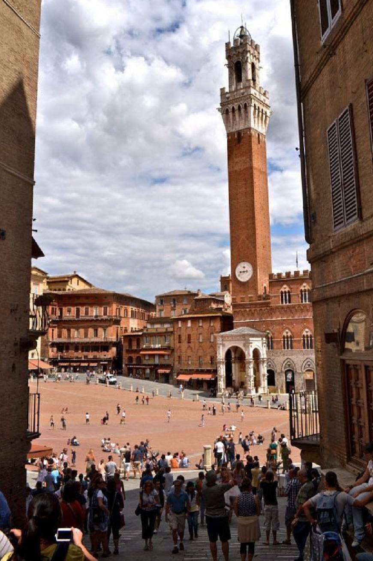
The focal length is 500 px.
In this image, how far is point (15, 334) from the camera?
35.0 feet

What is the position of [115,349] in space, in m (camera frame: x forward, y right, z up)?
(74.69, -10.53, -10.28)

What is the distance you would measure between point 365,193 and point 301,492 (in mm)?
4383

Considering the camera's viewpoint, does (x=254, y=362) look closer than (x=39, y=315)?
No

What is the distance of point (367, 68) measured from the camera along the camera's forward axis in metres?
7.23

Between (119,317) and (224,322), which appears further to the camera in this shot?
(119,317)

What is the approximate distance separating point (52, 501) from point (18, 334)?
796 cm

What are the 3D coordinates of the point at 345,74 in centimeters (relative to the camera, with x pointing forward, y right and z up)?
(804, 255, 329)

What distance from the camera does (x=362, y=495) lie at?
4883 mm

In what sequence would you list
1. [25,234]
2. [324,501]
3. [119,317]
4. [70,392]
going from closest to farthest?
[324,501] < [25,234] < [70,392] < [119,317]

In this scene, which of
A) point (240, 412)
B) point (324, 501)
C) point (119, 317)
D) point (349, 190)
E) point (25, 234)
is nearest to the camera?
point (324, 501)

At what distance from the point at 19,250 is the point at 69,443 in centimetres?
1954

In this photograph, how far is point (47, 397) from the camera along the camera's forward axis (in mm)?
46844

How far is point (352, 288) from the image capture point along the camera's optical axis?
778cm

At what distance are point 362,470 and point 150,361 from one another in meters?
61.8

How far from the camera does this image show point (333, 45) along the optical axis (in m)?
8.44

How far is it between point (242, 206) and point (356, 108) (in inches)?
2074

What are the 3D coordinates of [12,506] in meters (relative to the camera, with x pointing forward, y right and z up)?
(10.18, -3.53, -4.57)

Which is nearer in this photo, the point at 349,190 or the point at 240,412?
the point at 349,190

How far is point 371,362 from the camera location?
288 inches

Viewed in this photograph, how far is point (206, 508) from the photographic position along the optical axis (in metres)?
7.09

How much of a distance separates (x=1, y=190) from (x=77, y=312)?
67.2 m

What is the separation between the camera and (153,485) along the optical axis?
30.8 feet
